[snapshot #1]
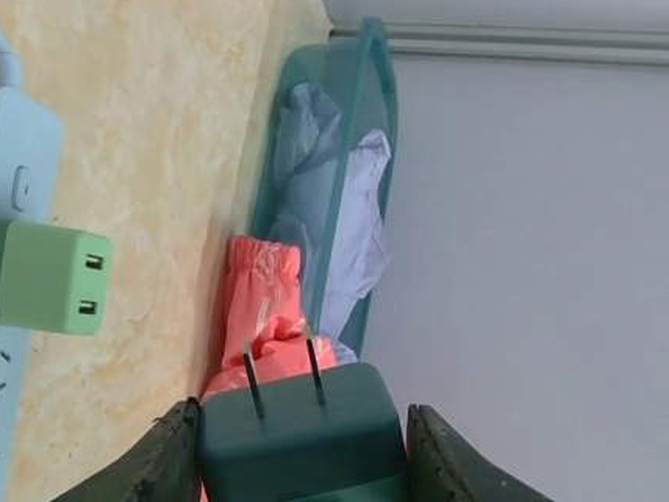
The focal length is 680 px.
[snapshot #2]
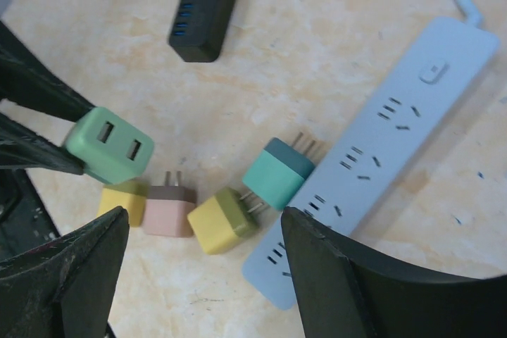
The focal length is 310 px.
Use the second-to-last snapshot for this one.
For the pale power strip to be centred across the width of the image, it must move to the right.
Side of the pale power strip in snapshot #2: right.
